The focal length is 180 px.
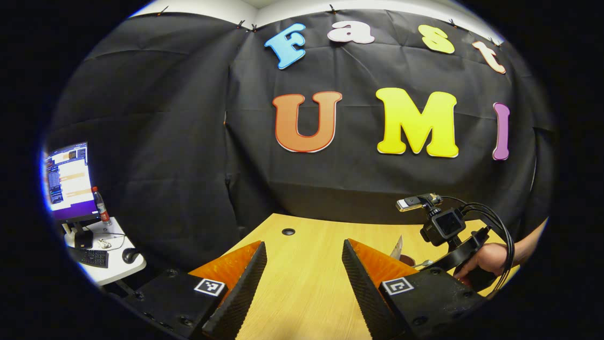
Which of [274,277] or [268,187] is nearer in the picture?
[274,277]

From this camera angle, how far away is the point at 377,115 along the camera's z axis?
0.562 m

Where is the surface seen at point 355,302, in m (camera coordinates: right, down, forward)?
(0.115, 0.335, 0.262)

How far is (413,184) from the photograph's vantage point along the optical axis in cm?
55.0

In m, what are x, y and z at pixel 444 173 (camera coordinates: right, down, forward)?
(0.550, 0.011, 0.500)

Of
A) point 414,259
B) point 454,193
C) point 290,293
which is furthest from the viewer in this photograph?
point 454,193

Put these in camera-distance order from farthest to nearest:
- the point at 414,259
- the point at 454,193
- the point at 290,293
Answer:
the point at 454,193
the point at 414,259
the point at 290,293

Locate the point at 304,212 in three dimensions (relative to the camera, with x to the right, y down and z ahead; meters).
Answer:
(0.012, 0.204, 0.713)

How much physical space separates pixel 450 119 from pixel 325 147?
0.525 m

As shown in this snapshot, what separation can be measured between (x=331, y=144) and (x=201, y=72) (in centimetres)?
65.4

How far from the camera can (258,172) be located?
0.733 metres

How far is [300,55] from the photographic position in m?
0.612

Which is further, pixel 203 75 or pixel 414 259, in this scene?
pixel 203 75

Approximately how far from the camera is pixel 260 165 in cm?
72.0

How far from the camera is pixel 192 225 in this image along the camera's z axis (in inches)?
23.00

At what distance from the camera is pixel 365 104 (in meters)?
0.570

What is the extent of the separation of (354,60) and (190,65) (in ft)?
2.203

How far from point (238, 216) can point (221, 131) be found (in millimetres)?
471

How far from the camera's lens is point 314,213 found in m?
0.700

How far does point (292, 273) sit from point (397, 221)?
480 mm

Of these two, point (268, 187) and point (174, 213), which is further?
point (268, 187)

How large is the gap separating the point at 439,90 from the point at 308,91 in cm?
54.5

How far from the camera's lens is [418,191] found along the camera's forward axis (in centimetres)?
54.9
